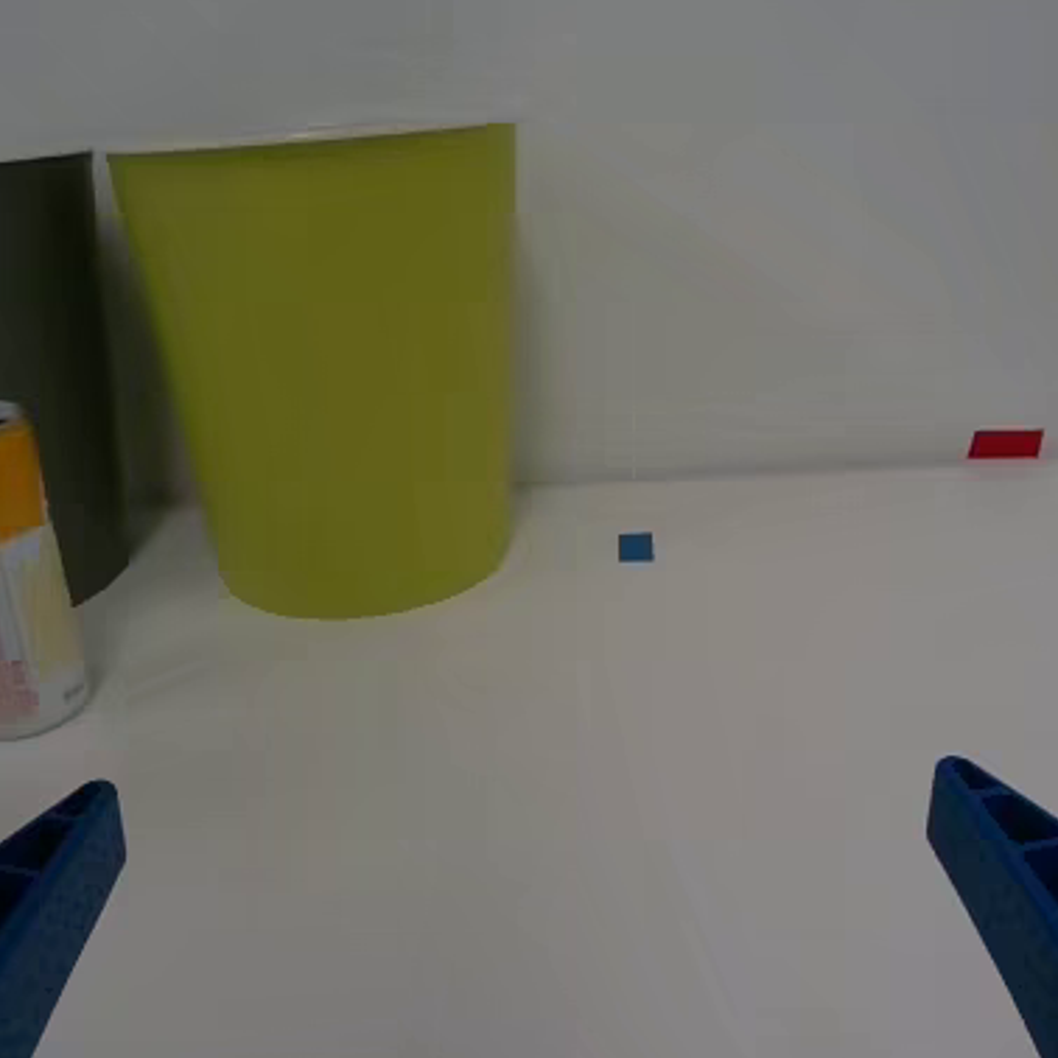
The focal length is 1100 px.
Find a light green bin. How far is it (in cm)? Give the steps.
Position in the image: (342, 365)
Opposite edges: (174, 390), (512, 362)
Size in pixels = √((512 - 174)² + (390 - 362)²) = 339 px
Actual size ≈ 16.5 cm
Distance from the camera = focal length × actual size / size in pixels = 1100 × 16.5 / 339 = 53.5 cm
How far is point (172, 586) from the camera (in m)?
0.60
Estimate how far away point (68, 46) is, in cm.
61.1
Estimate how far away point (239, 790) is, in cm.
41.6
